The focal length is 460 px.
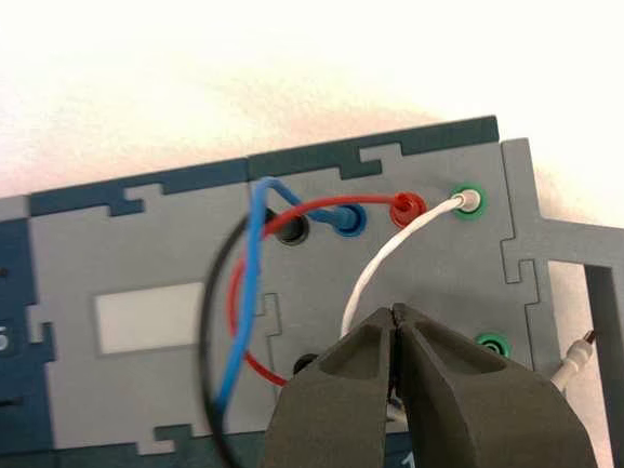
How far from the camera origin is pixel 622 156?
8.91 inches

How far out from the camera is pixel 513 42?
0.785 ft

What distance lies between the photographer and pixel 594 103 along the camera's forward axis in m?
0.230

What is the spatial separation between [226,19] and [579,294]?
0.252 m

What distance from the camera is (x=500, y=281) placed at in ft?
0.533

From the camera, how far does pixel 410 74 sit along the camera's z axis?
9.96 inches

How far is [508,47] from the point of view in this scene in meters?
0.240

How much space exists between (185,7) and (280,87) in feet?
0.253

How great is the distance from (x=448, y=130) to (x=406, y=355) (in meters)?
0.092

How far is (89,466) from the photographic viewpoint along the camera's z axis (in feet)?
0.658

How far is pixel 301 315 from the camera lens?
0.591 ft

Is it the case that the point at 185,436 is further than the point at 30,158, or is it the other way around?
the point at 30,158

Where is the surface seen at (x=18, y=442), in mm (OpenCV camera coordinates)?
(-123, 88, 208)

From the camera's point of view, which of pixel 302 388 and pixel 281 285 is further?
pixel 281 285

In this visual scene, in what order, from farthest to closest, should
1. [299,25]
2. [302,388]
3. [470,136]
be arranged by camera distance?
1. [299,25]
2. [470,136]
3. [302,388]

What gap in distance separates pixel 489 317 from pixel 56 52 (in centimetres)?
29.9

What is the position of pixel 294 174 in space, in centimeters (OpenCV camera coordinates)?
(-0.6, -2.3, 18.2)
